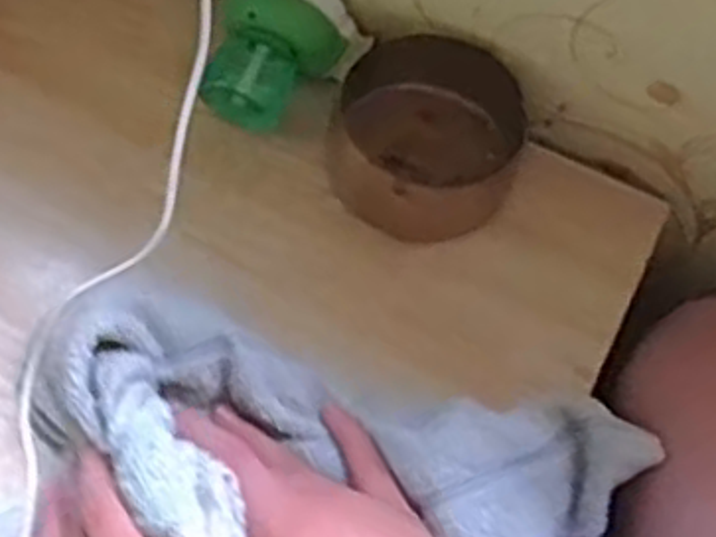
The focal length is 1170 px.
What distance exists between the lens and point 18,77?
61.4cm

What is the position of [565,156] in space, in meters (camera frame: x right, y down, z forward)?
(0.107, -0.059, 0.628)

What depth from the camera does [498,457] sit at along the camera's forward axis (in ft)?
1.677

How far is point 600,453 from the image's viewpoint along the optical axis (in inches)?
21.05

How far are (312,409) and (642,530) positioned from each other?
0.506ft

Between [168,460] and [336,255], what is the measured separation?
6.41 inches

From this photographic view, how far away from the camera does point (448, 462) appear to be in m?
0.506

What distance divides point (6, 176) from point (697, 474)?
0.359 metres

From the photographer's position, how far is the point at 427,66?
2.119ft

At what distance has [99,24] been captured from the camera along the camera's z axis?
631 millimetres

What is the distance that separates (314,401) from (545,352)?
0.121m

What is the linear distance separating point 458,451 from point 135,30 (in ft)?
0.956

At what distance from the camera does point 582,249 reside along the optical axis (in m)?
0.604

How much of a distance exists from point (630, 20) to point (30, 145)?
304mm

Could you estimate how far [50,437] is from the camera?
515 millimetres

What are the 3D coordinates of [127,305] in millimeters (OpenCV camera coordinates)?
(-103, 16, 512)

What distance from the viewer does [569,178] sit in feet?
2.037

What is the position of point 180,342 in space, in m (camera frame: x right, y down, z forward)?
(-0.080, 0.033, 0.517)
